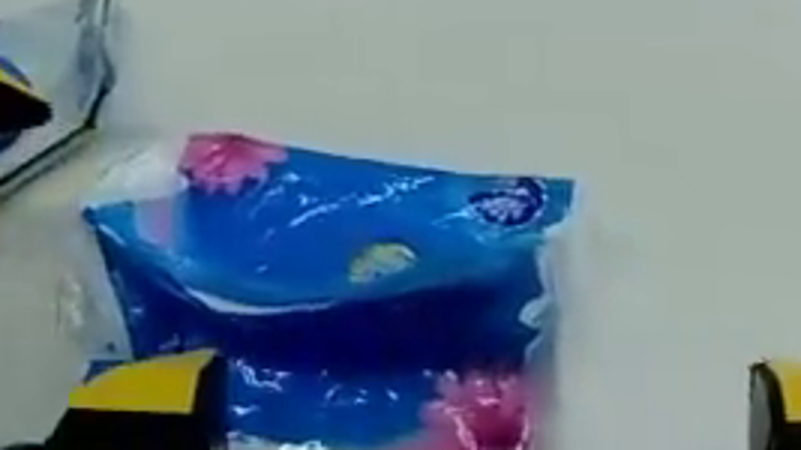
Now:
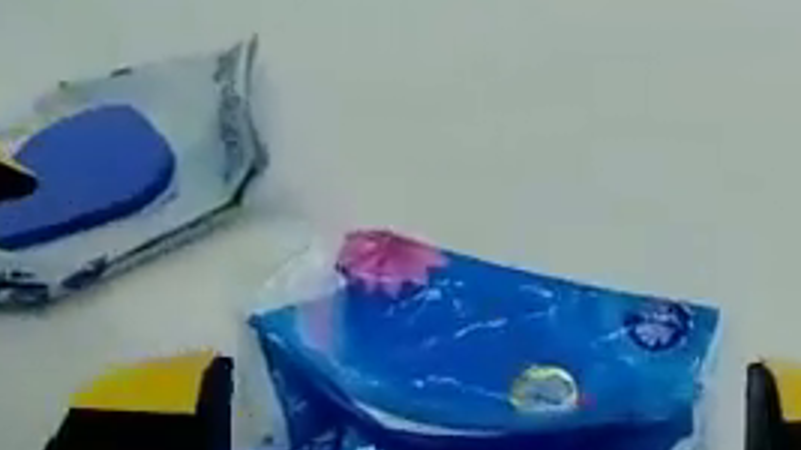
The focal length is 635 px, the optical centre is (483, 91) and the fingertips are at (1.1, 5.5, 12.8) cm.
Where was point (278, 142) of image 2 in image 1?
[131, 67]
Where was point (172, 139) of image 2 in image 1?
[34, 78]
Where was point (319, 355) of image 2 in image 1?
[156, 248]
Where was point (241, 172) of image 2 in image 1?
[93, 93]
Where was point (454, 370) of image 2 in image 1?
[292, 253]
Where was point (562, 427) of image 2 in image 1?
[397, 292]
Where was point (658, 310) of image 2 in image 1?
[508, 185]
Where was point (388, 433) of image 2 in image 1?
[222, 320]
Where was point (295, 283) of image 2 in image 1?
[135, 182]
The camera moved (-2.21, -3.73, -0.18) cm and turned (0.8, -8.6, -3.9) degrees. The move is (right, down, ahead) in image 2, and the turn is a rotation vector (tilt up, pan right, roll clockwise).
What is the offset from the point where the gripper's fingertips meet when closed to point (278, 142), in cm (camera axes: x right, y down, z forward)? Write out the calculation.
Match in image 1: (131, 67)
Lens distortion: too large to triangulate
Estimated depth ≈ 27.2 cm
Right of the camera ≈ -9.2 cm
Down from the camera ≈ 2.3 cm
Offset = (right, down, depth) - fingertips = (-9.2, 2.3, 27.2) - (1.1, 5.5, 12.8) = (-10.3, -3.2, 14.4) cm
Would closing now pinch that exact spot? no
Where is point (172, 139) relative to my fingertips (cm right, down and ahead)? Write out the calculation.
Match in image 1: (34, 78)
Lens distortion: too large to triangulate
Estimated depth ≈ 26.8 cm
Right of the camera ≈ -14.4 cm
Down from the camera ≈ 2.2 cm
Offset = (right, down, depth) - fingertips = (-14.4, 2.2, 26.8) - (1.1, 5.5, 12.8) = (-15.5, -3.3, 14.0) cm
Would closing now pinch that exact spot? no
